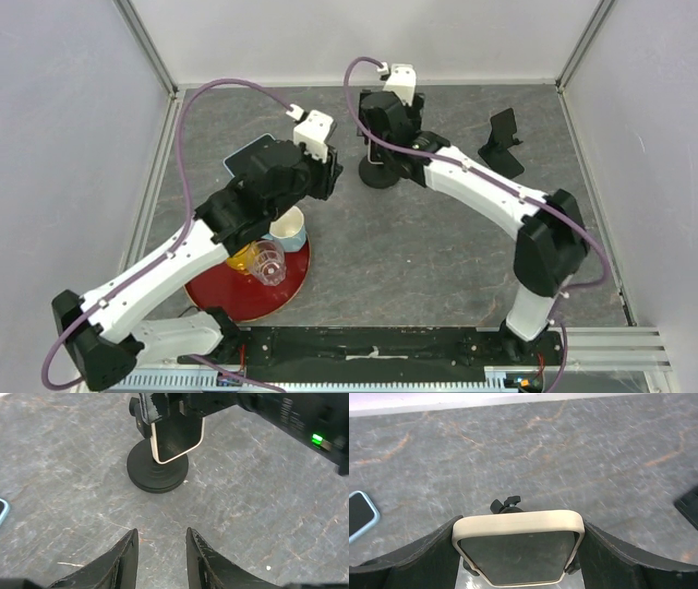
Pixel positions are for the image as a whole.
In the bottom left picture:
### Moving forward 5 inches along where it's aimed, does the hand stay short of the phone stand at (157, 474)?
yes

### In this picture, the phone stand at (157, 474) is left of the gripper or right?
From what I can see, left.

